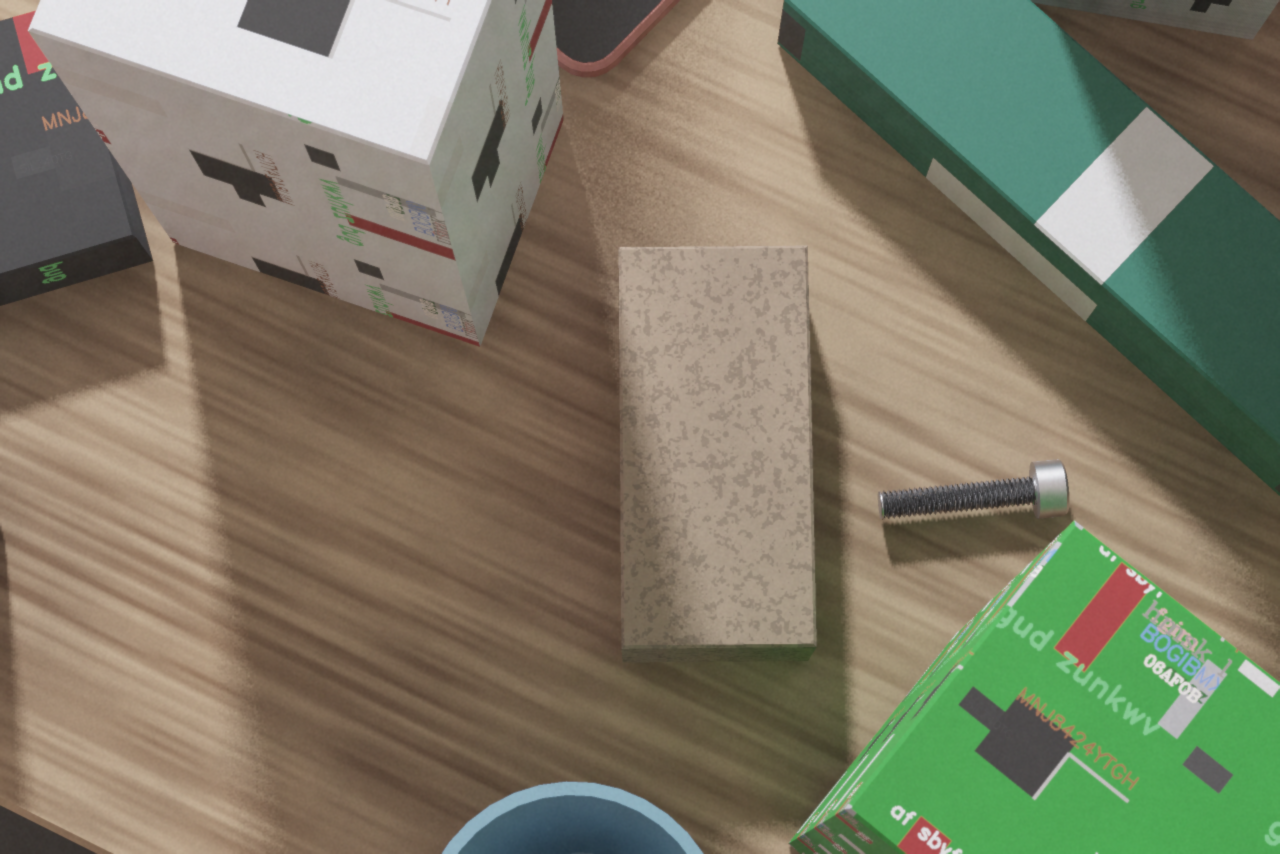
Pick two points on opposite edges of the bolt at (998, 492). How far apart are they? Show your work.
True span ≈ 5.0 cm
Edge pixels: (878, 505), (1068, 486)
Span in the image = √((1068 - 878)² + (505 - 486)²) = 191 px
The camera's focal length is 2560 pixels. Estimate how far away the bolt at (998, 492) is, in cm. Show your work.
Depth = focal length × true span / span in the image = 2560 × 5.0 / 191 = 67.0 cm
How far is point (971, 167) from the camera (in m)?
0.668
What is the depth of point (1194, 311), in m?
0.659
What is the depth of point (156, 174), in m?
0.625
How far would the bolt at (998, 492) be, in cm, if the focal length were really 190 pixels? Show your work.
Depth = focal length × true span / span in the image = 190 × 5.0 / 191 = 5.0 cm
